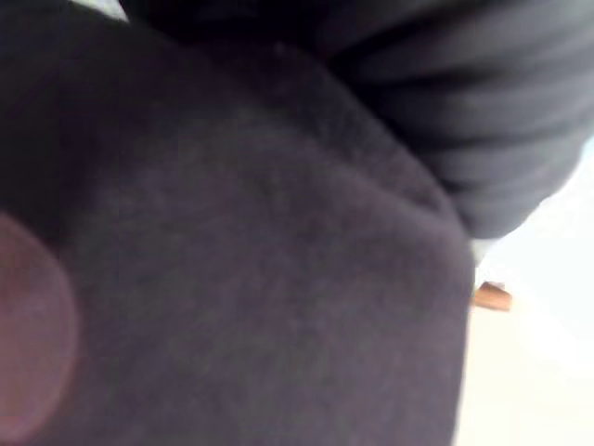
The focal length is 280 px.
Operator: With point (383, 359) as zero, what's the depth of point (9, 295)? Report lengths in centimeters.
Robot: 2.5 centimeters.
Operator: Depth estimate for point (460, 266), please. Report lengths in centimeters.
Robot: 7.0 centimeters.
Operator: From this vantage point, how far off is point (11, 79)? Report lengths in centimeters.
Robot: 6.4 centimeters.
Operator: What depth would a depth sensor at the camera report for point (22, 350)? Report lengths in centimeters.
Robot: 7.9 centimeters.
Operator: How much is the distance from point (383, 359) to point (11, 79)? Report lengths in centimeters.
Robot: 10.5 centimeters.
